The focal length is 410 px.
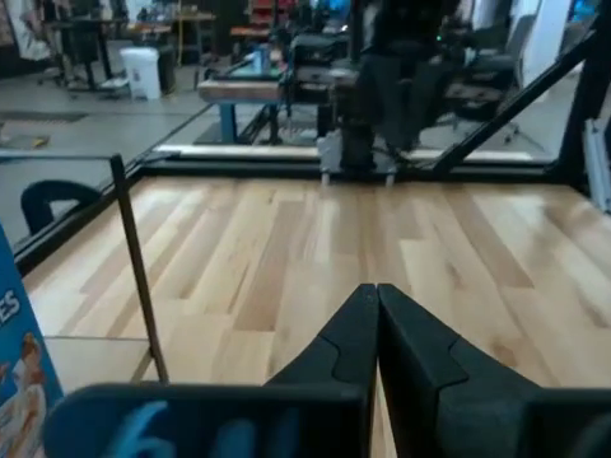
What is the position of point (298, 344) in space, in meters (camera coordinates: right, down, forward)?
(-0.005, 0.099, 0.357)

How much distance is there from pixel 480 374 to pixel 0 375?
0.23 metres

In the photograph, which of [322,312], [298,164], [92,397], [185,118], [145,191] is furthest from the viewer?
[185,118]

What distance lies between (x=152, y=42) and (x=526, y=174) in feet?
16.32

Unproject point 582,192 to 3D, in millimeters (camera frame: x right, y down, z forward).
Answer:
(459, -61, 642)

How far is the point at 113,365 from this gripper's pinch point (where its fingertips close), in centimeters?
23.8

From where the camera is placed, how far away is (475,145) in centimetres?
65.8

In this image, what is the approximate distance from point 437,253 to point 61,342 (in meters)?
0.38

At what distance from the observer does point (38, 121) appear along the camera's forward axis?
14.010 ft

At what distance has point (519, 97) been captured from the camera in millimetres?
622

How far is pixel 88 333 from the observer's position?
0.38m

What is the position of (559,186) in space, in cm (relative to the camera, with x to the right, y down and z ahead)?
(43.4, -7.3, 66.7)

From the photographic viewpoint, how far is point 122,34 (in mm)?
4695

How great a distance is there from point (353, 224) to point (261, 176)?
23.2cm

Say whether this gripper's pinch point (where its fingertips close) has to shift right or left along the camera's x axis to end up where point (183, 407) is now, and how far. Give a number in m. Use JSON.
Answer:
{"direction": "left", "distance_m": 0.030}

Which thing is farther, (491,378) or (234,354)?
(234,354)

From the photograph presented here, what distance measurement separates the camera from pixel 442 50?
32.8 centimetres

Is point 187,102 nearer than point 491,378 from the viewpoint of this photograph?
No

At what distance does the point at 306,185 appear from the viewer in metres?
0.69

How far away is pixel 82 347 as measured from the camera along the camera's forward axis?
298 mm

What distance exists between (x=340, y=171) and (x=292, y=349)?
394 millimetres

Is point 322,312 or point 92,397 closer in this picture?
point 92,397

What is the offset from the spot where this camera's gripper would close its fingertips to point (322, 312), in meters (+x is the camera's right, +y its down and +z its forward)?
(-0.003, 0.060, 0.287)

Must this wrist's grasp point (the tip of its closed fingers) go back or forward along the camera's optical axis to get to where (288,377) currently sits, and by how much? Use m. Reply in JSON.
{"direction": "back", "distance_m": 0.048}

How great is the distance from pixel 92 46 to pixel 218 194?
501.9cm

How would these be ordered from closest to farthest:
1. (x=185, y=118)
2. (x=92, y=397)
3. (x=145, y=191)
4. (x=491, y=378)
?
(x=92, y=397), (x=491, y=378), (x=145, y=191), (x=185, y=118)

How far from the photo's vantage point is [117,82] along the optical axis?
16.077ft
